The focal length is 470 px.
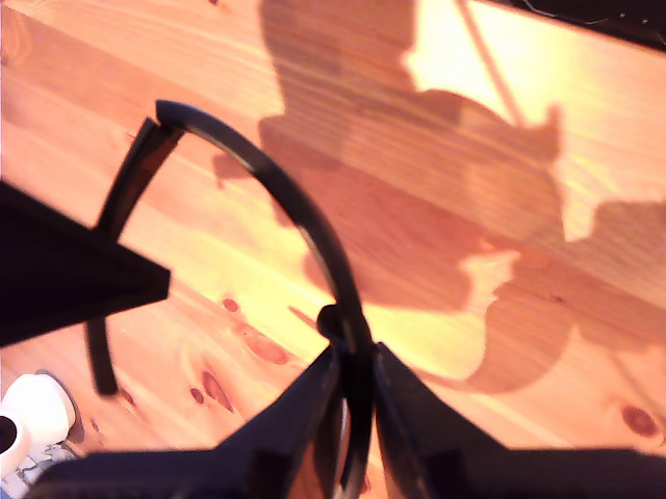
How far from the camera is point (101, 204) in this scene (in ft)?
1.199

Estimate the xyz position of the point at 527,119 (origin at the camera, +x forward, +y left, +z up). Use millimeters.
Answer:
(196, -77, 56)

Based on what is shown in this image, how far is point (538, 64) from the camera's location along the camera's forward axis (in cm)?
18.7

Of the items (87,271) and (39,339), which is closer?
(87,271)

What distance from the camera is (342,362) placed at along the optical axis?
0.384 ft

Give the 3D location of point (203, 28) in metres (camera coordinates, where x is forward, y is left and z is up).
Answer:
(0.261, 0.075, 0.125)

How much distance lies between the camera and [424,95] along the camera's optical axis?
0.699 feet

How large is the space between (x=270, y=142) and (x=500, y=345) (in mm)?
164

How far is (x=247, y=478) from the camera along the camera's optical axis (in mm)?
55

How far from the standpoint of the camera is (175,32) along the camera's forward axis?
0.272 metres

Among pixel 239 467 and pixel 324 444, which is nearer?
pixel 239 467

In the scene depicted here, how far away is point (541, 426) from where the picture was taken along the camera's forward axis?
0.797 ft

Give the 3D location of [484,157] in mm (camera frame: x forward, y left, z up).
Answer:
(210, -64, 44)

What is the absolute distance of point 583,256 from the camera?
20.4cm

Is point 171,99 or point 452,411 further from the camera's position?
point 171,99

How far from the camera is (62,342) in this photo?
1.593ft

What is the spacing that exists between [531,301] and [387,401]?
14.7 cm

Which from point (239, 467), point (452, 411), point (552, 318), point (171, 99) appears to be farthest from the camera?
point (171, 99)

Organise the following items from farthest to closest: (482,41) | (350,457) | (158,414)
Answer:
1. (158,414)
2. (482,41)
3. (350,457)

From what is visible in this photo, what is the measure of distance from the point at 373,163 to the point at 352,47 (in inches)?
2.16

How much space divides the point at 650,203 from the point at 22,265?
0.697ft

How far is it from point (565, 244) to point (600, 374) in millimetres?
65

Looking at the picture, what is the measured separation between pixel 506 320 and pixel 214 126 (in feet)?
0.584
